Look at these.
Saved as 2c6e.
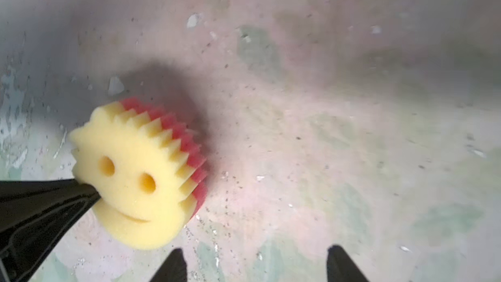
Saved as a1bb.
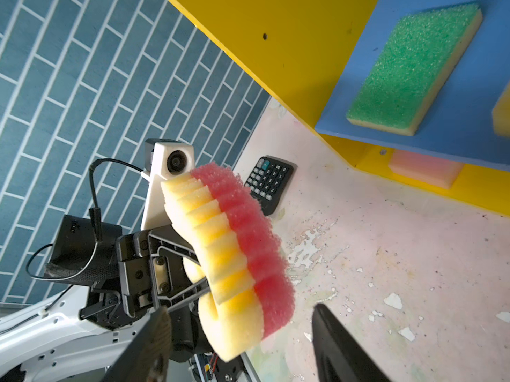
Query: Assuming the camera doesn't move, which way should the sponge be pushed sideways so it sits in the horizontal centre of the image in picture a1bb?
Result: left
